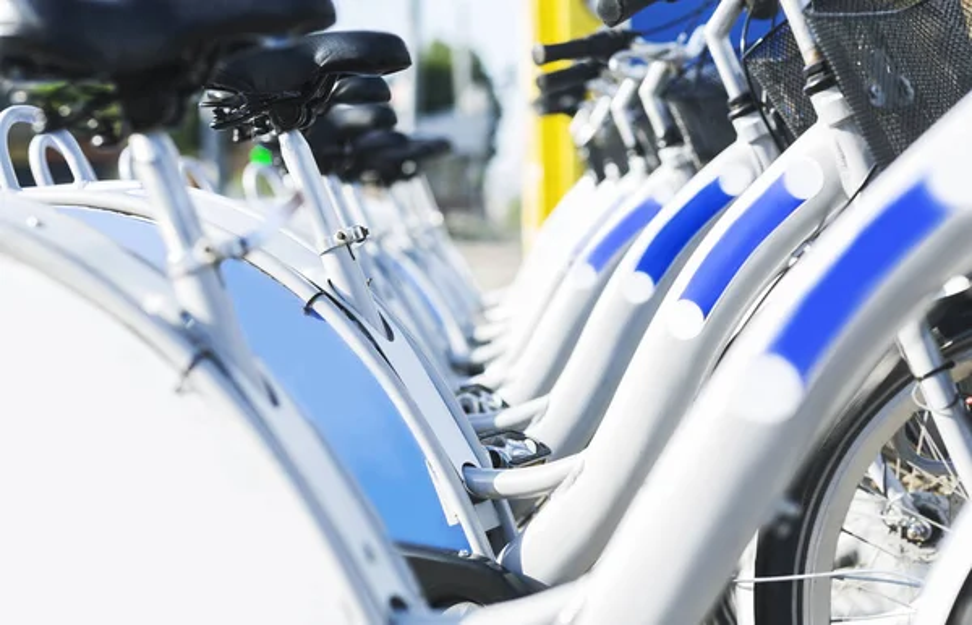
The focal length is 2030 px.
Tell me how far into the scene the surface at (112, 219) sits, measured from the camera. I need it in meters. about 2.546 meters
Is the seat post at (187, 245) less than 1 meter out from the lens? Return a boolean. false
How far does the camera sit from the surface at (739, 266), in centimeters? about 232.9 centimeters
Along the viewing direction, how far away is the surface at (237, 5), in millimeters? about 1988 millimeters
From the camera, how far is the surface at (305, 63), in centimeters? about 263.2 centimeters
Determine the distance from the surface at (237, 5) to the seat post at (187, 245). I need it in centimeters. about 24.3 centimeters
